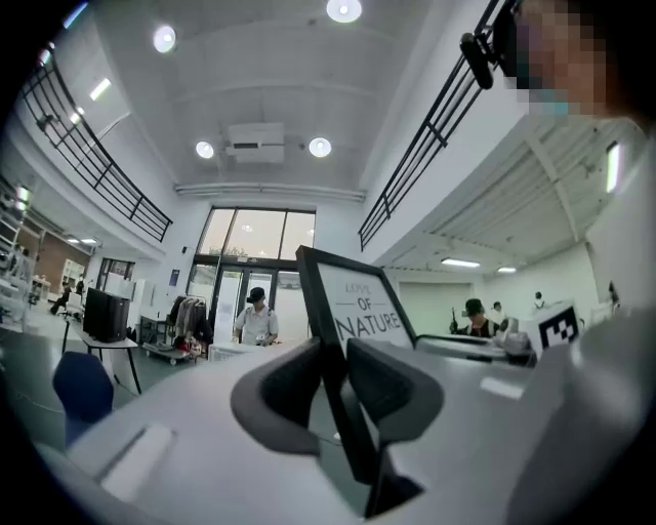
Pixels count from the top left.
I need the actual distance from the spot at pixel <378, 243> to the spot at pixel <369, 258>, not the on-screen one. around 0.51 meters
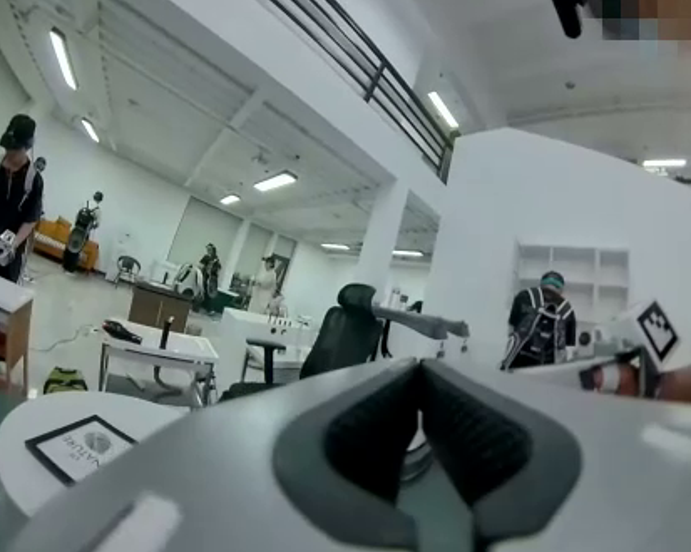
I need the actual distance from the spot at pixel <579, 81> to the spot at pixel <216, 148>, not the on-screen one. around 6.64 meters
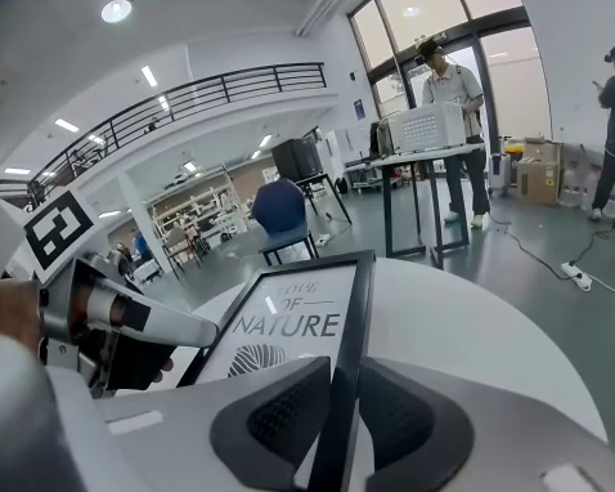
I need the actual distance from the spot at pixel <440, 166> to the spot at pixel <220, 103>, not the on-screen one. around 4.95 meters
